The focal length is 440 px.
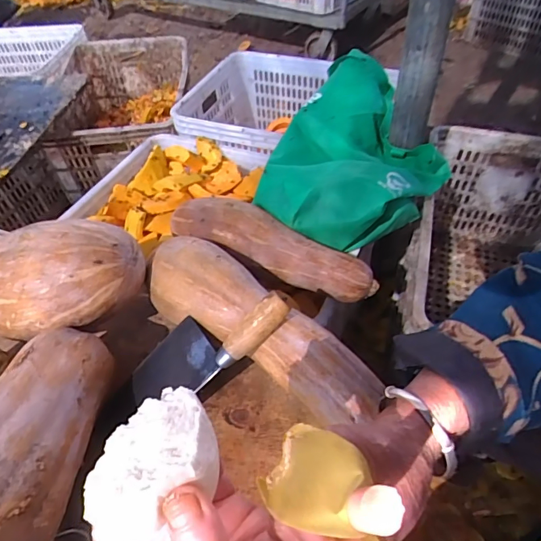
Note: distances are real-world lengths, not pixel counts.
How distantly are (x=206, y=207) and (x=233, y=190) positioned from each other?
0.654ft

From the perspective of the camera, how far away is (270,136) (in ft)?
3.072

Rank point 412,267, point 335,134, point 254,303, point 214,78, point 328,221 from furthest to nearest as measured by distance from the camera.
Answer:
point 214,78 → point 412,267 → point 335,134 → point 328,221 → point 254,303

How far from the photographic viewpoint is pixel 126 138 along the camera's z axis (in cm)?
105.0

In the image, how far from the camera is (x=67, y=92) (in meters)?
1.056

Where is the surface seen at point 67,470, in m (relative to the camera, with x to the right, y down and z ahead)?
(-0.187, 0.184, 0.405)

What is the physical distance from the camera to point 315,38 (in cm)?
160.8

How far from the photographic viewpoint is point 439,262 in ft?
3.310

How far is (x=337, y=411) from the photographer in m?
0.445

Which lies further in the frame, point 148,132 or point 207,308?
point 148,132

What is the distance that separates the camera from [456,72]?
1608mm

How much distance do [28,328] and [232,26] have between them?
1.951 meters

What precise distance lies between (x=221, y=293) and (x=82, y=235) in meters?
0.173

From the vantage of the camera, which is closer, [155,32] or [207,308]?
[207,308]

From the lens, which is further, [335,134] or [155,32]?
[155,32]

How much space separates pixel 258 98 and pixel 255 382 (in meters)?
0.974

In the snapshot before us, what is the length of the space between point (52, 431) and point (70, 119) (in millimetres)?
1131

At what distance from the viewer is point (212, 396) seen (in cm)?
53.2

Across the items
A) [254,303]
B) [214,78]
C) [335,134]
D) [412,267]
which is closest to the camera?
[254,303]

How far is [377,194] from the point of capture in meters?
0.629

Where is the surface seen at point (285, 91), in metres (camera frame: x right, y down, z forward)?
(0.042, -0.503, 1.235)

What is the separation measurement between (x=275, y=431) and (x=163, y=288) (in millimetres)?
210

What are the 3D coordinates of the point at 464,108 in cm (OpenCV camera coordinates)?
(65.0, -54.1, 147.1)
